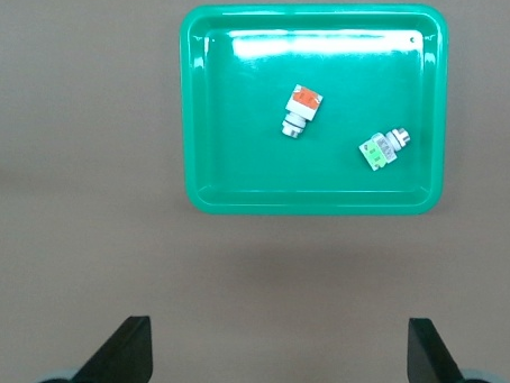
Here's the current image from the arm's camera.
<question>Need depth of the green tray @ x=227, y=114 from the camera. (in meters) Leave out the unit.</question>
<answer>0.578</answer>
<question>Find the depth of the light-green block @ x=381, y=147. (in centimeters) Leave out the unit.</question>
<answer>55.0</answer>
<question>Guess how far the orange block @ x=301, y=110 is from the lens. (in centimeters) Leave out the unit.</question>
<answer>54.1</answer>
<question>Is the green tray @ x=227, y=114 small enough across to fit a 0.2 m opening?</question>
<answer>No.</answer>
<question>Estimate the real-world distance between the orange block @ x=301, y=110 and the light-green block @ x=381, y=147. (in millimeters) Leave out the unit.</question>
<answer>111</answer>
